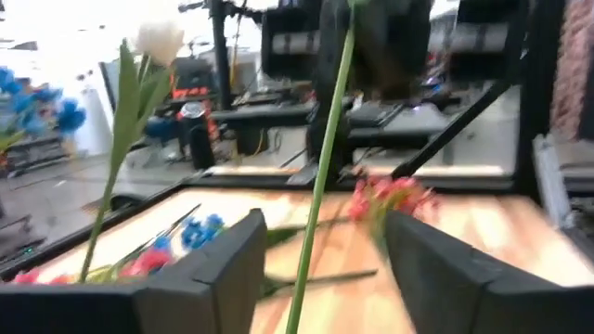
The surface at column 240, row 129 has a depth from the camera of 41.4in.
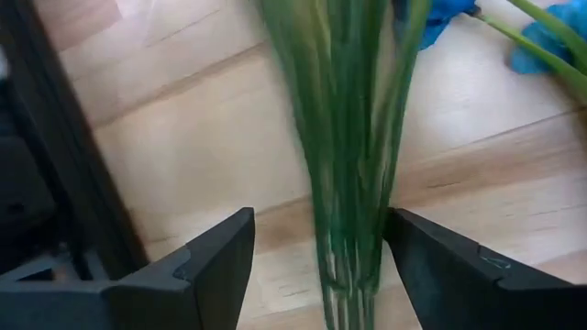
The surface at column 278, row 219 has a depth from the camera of 4.4in.
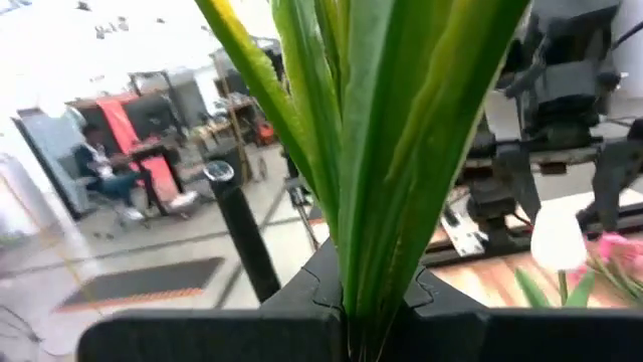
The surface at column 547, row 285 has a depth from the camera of 22.2in.
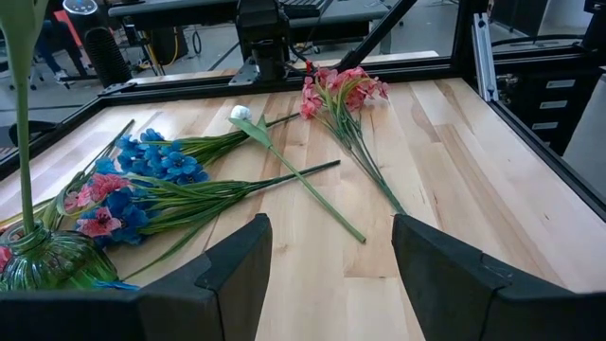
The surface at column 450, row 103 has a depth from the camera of 19.0in.
